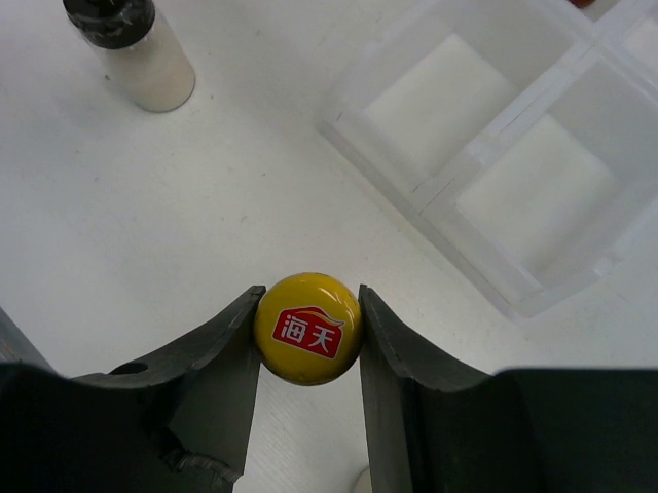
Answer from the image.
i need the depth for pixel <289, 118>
approx. 38.0 centimeters
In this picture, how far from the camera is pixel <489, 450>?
approx. 3.9 centimeters
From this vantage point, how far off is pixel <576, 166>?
approx. 36.8 centimeters
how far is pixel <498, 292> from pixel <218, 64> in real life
approx. 33.4 centimeters
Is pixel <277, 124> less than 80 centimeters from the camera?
yep
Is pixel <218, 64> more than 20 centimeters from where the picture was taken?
yep
